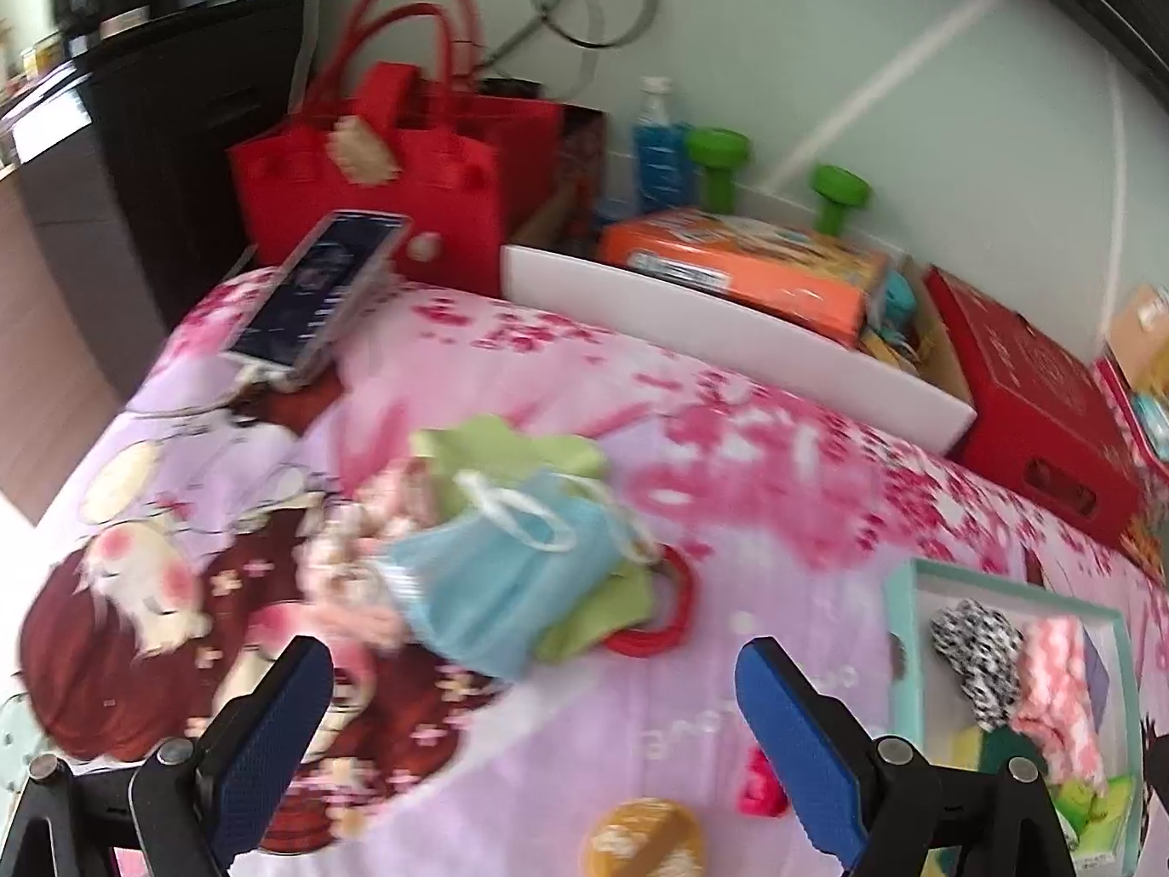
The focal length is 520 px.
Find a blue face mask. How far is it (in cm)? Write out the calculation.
Position in the image: (483, 582)
Edges: (416, 638), (596, 482)
Span in the image = √((596 - 416)² + (638 - 482)²) = 238 px
Physical span ≈ 9.7 cm
Depth = focal length · physical span / span in the image = 520 · 9.7 / 238 = 21.2 cm
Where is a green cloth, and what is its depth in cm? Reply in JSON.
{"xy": [483, 444], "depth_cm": 30.0}
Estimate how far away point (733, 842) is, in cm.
18.4
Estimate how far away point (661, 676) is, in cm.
23.0
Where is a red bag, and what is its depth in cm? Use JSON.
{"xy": [478, 160], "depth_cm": 32.7}
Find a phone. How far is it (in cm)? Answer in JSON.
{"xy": [331, 272], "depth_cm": 34.1}
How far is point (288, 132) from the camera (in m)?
0.35
